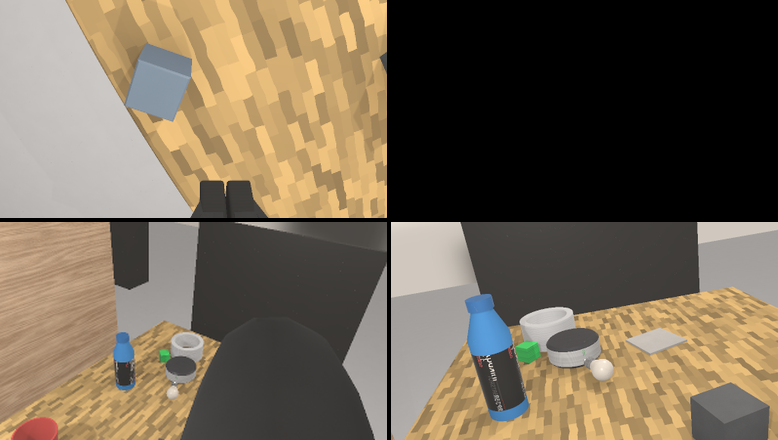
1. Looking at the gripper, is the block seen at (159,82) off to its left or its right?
Hmm, left.
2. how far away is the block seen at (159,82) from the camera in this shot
Maybe 20.4 cm.
